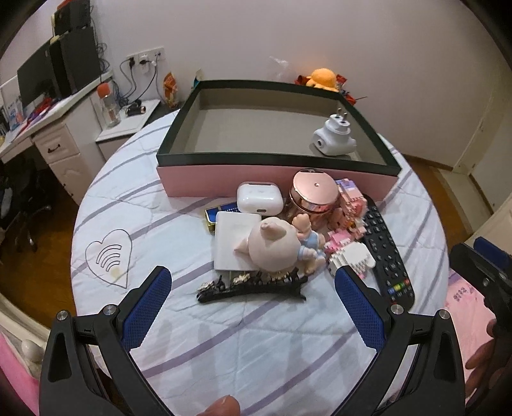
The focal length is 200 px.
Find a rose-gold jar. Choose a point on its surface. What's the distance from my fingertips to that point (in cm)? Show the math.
Where the fingertips would meet: pixel (250, 262), depth ≈ 13.1 cm
Rose-gold jar: pixel (313, 195), depth ≈ 16.8 cm
Forward = object depth − fingertip depth = 16.8 − 13.1 = 3.7 cm
Right of the fingertips ≈ 5.6 cm
Down from the fingertips ≈ -4.8 cm
Distance = √(forward² + right² + down²) = √(3.7² + 5.6² + (-4.8)²) = 8.3 cm
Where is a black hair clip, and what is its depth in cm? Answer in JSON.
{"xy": [253, 282], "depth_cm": 15.5}
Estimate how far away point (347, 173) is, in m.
0.198
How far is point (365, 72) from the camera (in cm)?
91.4
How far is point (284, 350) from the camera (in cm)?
13.0
